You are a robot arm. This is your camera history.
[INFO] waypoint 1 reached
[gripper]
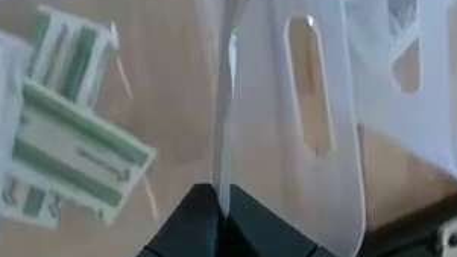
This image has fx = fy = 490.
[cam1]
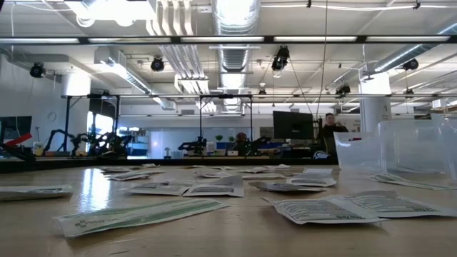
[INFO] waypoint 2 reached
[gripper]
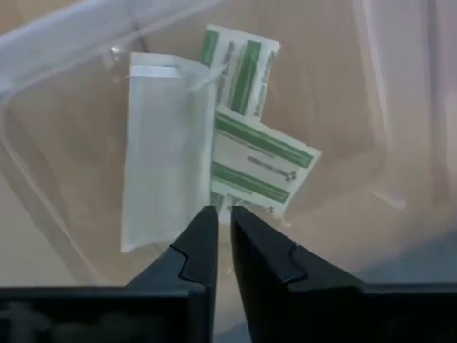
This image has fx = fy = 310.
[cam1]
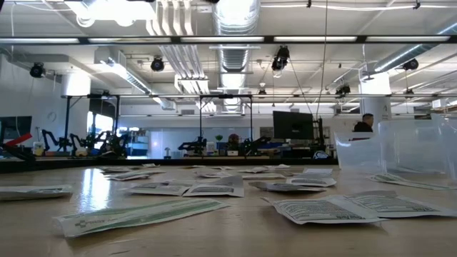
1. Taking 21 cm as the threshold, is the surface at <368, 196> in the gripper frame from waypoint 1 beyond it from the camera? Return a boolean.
True
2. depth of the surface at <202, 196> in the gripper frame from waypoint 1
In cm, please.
9.8
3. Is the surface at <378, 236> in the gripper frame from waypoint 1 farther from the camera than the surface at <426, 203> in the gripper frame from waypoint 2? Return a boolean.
True
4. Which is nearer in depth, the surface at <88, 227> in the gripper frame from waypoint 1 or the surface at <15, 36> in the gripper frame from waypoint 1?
surface at <15, 36> in the gripper frame from waypoint 1
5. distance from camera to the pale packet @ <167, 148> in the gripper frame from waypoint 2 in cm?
13.1
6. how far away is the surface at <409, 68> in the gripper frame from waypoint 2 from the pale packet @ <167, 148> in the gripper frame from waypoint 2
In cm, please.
12.7
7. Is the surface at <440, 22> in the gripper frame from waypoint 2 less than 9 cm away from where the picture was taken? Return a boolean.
False
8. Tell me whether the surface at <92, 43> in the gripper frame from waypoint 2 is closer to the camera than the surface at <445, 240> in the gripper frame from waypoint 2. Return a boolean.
True
